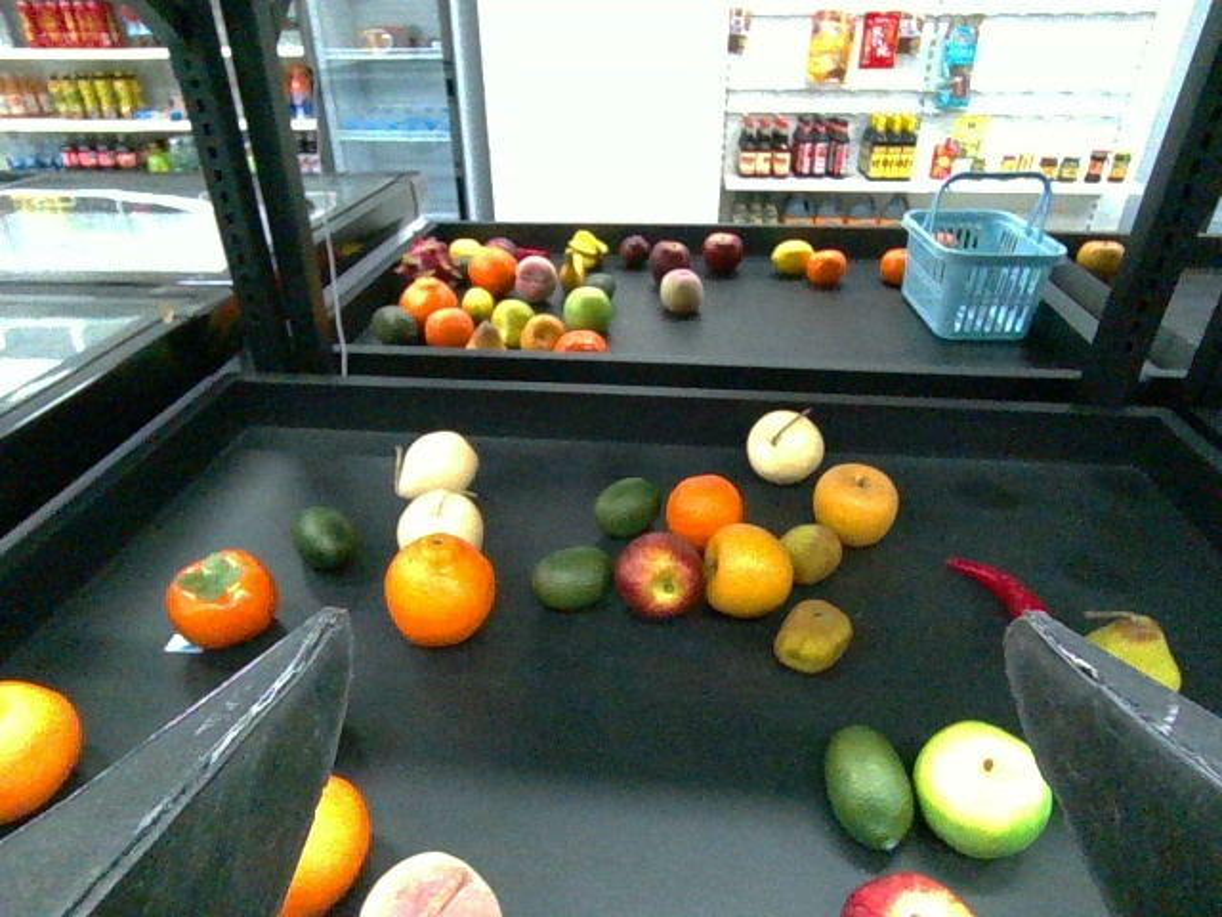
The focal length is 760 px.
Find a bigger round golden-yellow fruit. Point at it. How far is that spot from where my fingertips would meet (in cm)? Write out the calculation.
Where the fingertips would meet: pixel (670, 638), depth ≈ 10.0 cm
Bigger round golden-yellow fruit: pixel (856, 503), depth ≈ 77.7 cm
Forward = object depth − fingertip depth = 77.7 − 10.0 = 67.7 cm
Right of the fingertips ≈ 24.3 cm
Down from the fingertips ≈ 1.4 cm
Total distance = √(forward² + right² + down²) = √(67.7² + 24.3² + 1.4²) = 71.9 cm
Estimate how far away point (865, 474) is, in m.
0.806
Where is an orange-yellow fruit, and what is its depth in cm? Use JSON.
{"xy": [749, 568], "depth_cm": 69.0}
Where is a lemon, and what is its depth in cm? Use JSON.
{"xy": [791, 256], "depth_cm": 158.1}
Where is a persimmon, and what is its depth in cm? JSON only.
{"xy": [222, 595], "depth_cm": 64.9}
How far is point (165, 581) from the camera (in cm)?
77.2
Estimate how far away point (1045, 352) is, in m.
1.225
